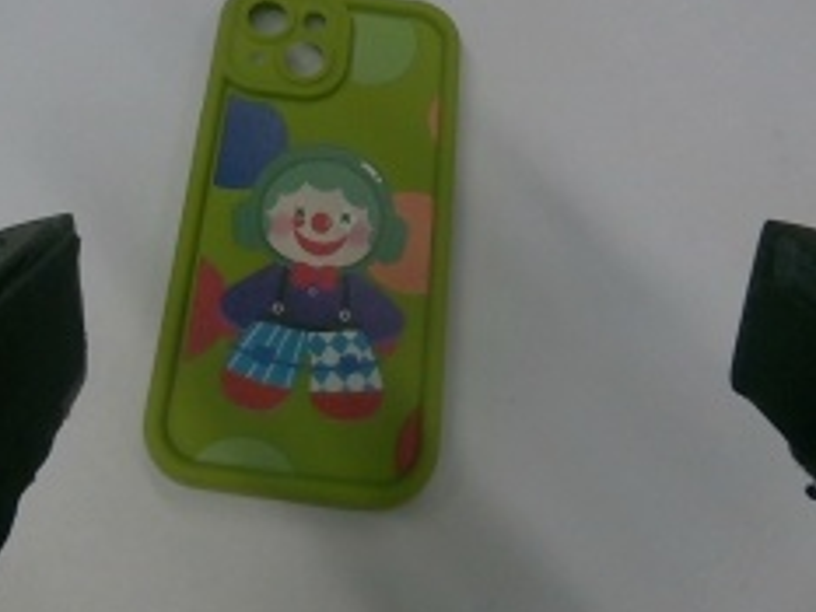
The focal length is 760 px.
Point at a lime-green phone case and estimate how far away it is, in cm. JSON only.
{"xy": [292, 403], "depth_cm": 19.5}
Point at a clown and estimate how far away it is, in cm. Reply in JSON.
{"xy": [309, 309], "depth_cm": 20.4}
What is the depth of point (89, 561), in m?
0.19
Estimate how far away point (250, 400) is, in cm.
19.5
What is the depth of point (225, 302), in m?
0.20
